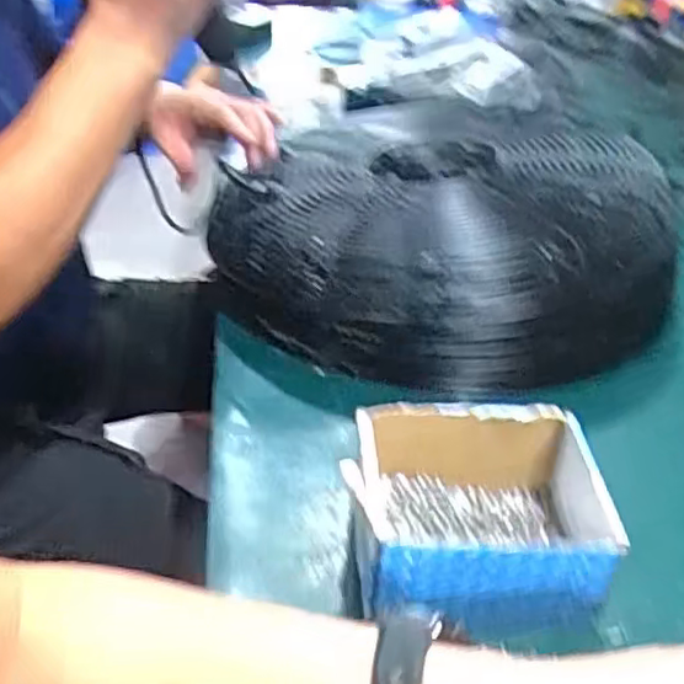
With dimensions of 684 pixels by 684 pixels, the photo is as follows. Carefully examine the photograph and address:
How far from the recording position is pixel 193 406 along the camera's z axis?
1.051 meters

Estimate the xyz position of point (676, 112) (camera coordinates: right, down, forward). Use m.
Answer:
(0.464, -0.319, 1.073)

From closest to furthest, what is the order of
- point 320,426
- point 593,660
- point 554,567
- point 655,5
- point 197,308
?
point 593,660, point 554,567, point 320,426, point 197,308, point 655,5

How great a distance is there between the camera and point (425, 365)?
59.5 cm

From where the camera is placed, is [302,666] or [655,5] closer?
[302,666]

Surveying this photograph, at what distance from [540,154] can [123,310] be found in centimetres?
53.6

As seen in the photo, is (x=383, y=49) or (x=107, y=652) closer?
(x=107, y=652)

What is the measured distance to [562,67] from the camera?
1.083 meters

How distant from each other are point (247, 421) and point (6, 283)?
19.1 centimetres

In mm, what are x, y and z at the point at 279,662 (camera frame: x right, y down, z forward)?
(-26, 132, 321)

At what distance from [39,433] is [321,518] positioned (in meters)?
0.421

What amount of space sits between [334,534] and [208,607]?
0.498ft

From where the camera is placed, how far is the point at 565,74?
1075mm

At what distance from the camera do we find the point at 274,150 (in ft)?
2.470

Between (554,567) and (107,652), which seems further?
(554,567)

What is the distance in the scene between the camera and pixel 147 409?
106.1 centimetres

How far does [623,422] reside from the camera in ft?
1.896

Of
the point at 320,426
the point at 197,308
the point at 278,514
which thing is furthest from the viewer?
the point at 197,308

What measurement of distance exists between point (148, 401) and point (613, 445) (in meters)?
0.660

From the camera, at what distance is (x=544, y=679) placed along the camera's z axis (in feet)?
0.988

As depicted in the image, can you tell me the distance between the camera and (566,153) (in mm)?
723

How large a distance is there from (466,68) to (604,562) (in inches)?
31.04

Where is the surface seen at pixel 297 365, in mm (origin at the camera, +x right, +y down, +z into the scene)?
(-36, 19, 628)
